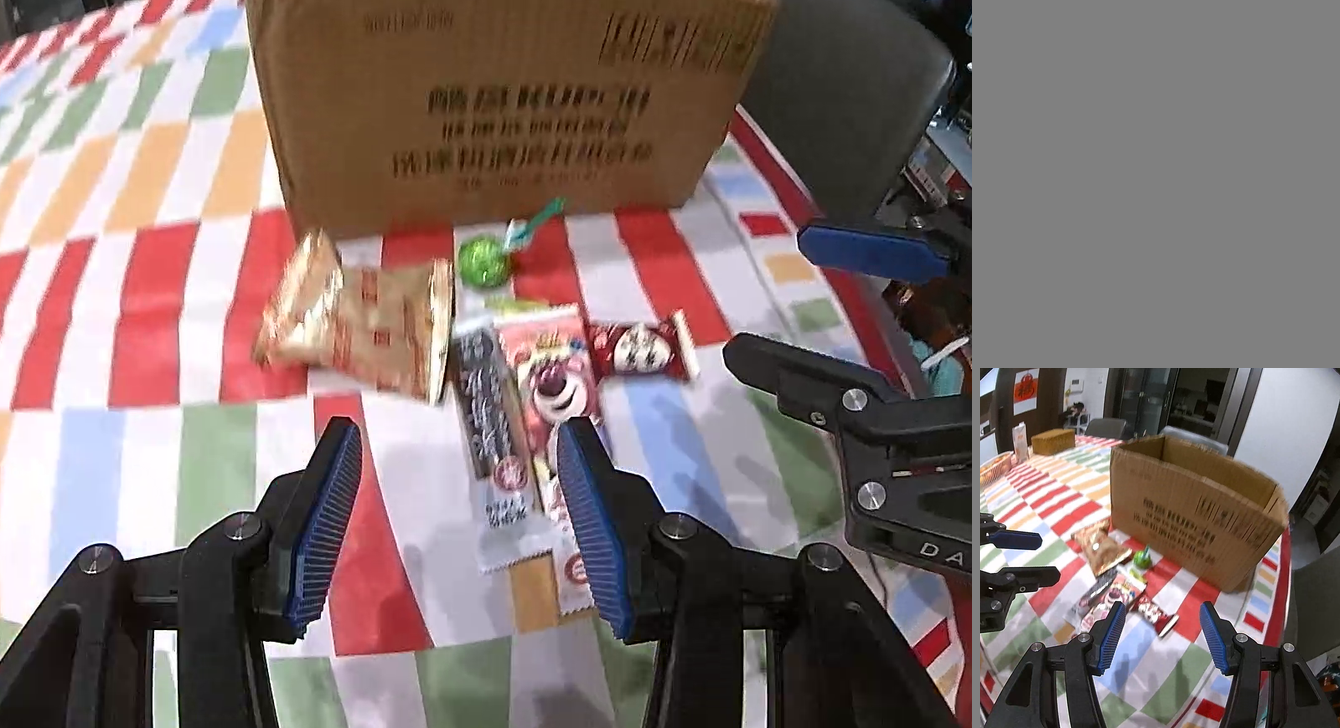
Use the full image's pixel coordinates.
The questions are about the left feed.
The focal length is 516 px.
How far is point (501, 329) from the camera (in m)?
0.22
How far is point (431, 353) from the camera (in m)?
0.23
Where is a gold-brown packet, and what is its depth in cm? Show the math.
Pixel: (365, 325)
Edges: (275, 292), (450, 335)
Span in pixels = sqrt((450 - 275)^2 + (335 - 292)^2) = 180 px
Actual span: about 7.8 cm
Distance = focal length * actual span / span in pixels = 516 * 7.8 / 180 = 22.4 cm
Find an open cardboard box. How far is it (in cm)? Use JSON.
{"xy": [500, 65], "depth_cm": 19.1}
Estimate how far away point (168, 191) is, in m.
0.29
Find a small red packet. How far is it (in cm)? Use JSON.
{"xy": [641, 352], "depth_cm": 22.0}
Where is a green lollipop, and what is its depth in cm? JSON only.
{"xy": [487, 260], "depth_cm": 24.1}
